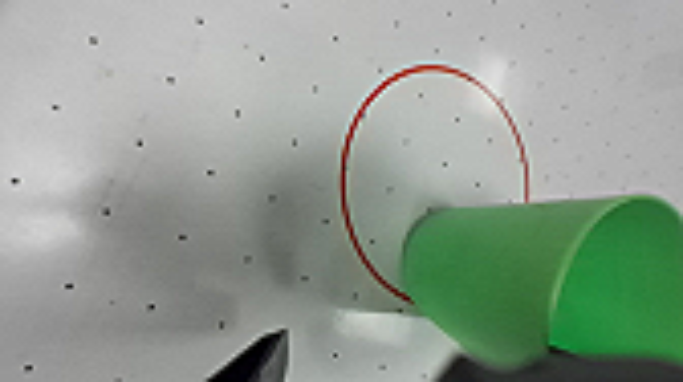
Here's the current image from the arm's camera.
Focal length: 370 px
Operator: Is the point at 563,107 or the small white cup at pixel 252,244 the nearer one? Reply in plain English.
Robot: This image doesn't seem to have a small white cup in it.
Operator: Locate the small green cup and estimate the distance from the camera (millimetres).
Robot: 550,278, 106 mm
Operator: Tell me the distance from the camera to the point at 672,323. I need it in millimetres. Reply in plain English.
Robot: It's about 136 mm away.
